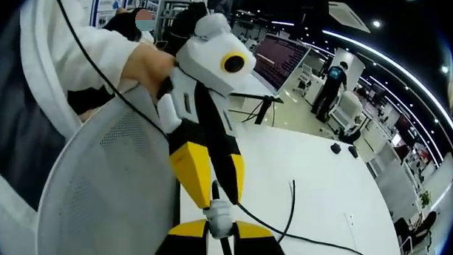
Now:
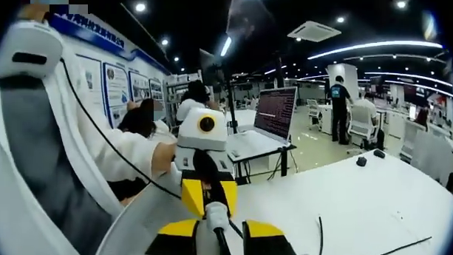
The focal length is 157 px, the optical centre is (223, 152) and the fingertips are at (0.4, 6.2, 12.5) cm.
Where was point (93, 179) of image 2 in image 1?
[49, 92]
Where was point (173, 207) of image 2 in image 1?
[138, 127]
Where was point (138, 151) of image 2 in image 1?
[110, 51]
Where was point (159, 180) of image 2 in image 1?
[127, 93]
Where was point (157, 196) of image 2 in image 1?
[121, 113]
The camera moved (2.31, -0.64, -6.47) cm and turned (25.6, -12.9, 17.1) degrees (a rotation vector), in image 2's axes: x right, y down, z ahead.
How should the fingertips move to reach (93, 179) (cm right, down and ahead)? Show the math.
Same point in image 1: (49, 92)
Lens distortion: too large to triangulate
Estimated depth ≈ 20.6 cm
Right of the camera ≈ -23.3 cm
Down from the camera ≈ 4.8 cm
Offset = (right, down, depth) - fingertips = (-23.3, 4.8, 20.6) - (0.4, 6.2, 12.5) = (-23.7, -1.4, 8.1) cm
Would closing now pinch that exact spot? no
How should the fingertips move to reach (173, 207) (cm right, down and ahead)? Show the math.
Same point in image 1: (138, 127)
Lens distortion: too large to triangulate
Estimated depth ≈ 31.5 cm
Right of the camera ≈ -10.9 cm
Down from the camera ≈ 12.0 cm
Offset = (right, down, depth) - fingertips = (-10.9, 12.0, 31.5) - (0.4, 6.2, 12.5) = (-11.3, 5.8, 19.0) cm
Would closing now pinch that exact spot? no
